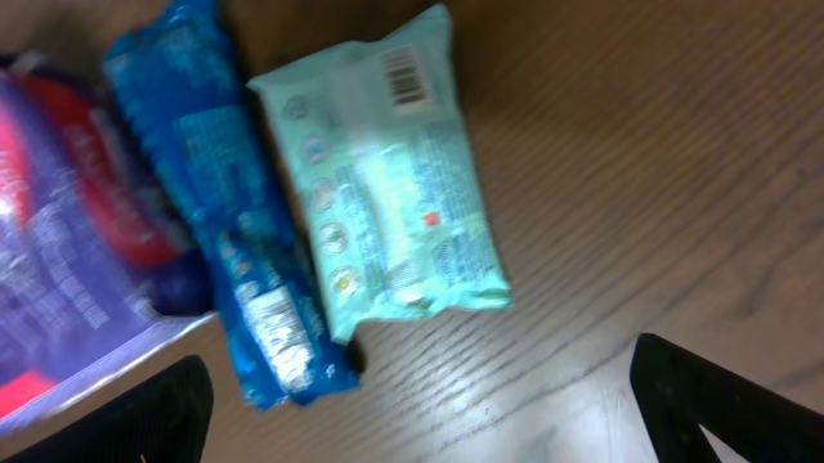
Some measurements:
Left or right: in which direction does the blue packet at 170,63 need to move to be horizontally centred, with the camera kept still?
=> Right
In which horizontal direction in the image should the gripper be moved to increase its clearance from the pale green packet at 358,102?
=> Right
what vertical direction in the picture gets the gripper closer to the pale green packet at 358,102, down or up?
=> Up
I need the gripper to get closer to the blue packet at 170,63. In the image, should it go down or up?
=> Up
